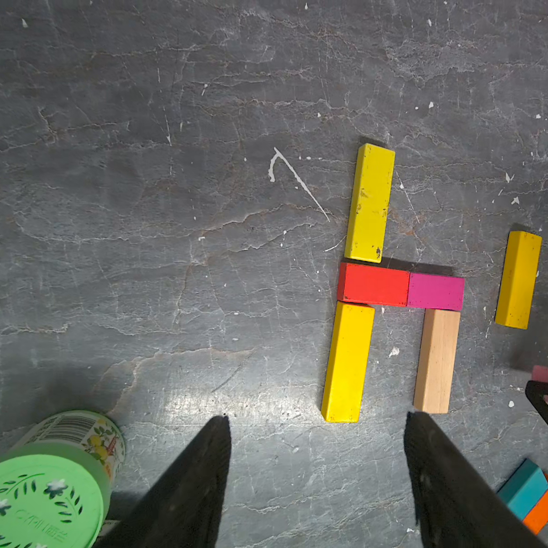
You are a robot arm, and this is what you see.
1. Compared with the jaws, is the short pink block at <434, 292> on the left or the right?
Right.
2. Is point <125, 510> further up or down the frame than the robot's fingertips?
Down.
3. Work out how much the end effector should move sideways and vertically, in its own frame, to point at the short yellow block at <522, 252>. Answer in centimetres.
Right by 20.3cm; down by 4.1cm.
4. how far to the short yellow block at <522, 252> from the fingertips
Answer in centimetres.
About 29.8cm.
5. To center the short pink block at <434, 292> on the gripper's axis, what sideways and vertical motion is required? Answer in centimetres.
Right by 10.2cm; down by 5.6cm.
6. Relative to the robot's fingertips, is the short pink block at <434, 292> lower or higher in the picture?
Higher.
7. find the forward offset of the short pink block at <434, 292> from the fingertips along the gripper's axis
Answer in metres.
About 0.169m.
